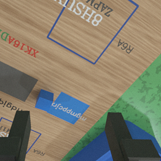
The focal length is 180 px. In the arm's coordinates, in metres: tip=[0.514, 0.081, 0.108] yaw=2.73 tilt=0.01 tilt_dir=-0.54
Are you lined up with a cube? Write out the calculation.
Cube: pixel (44, 100)
Where the gripper would land: (66, 68)
Offset right in the image ~ -0.032 m
Offset up in the image ~ -0.044 m
Image right, in the arm's axes = (cos(yaw), sin(yaw)) = (cos(2.73), sin(2.73)) = (-0.916, 0.400)
Image up, in the arm's axes = (-sin(yaw), cos(yaw)) = (-0.400, -0.916)
Move = offset right * image right + offset up * image up = -0.032 * (-0.916, 0.400) + (-0.044) * (-0.400, -0.916) = (0.047, 0.028) m
New position = tip + move = (0.514, 0.081) + (0.047, 0.028) = (0.561, 0.109) m
Distance to move = sqrt(0.047**2 + 0.028**2) = 0.055 m
Lined up (within 0.02 m)? 0.055 >= 0.02, so no
